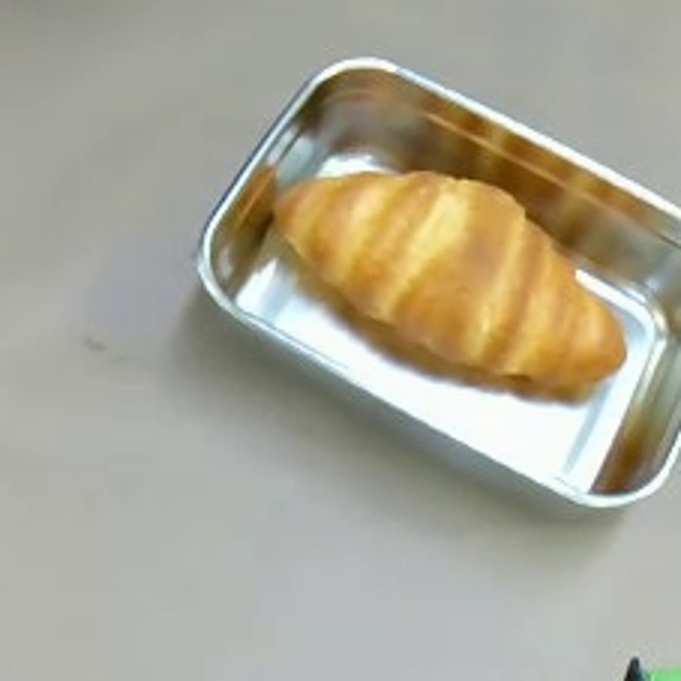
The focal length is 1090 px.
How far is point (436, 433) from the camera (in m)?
0.394
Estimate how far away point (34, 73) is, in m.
0.468
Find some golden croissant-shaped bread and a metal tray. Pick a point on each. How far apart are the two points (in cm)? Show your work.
Golden croissant-shaped bread: at (430, 256), depth ~ 40.3 cm
Metal tray: at (604, 451), depth ~ 42.0 cm
Offset across the image ~ 10.3 cm
Depth offset = 42.0 - 40.3 = 1.7 cm
Straight-line distance = sqrt(offset across the image**2 + depth offset**2) = sqrt(10.3**2 + 1.7**2) = 10.4 cm
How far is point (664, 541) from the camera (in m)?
0.411
